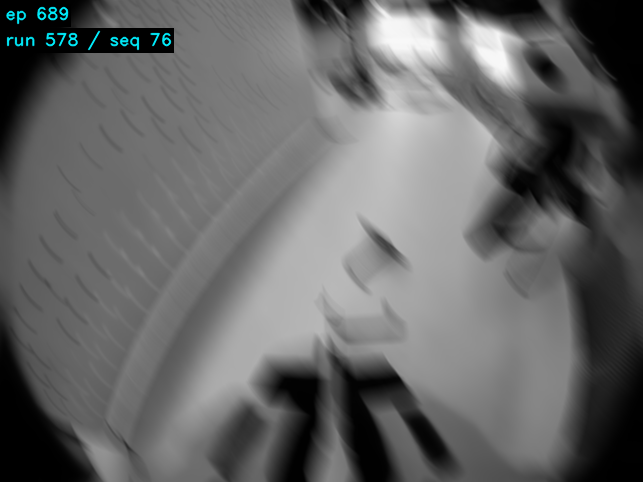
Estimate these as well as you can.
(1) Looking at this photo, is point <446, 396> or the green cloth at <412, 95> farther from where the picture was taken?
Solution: the green cloth at <412, 95>
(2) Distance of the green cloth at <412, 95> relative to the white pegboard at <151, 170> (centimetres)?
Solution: 87.8 centimeters
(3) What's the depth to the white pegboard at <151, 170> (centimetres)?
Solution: 13.9 centimeters
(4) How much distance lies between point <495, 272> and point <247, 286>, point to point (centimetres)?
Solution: 23.4 centimeters
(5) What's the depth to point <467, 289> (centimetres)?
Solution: 14.6 centimeters
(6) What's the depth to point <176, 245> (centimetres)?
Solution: 18.5 centimeters
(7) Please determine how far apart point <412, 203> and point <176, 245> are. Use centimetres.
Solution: 26.5 centimeters
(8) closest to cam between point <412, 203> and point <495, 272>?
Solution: point <495, 272>
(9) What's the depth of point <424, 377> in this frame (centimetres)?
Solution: 11.2 centimeters
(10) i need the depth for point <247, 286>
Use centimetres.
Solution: 19.2 centimeters
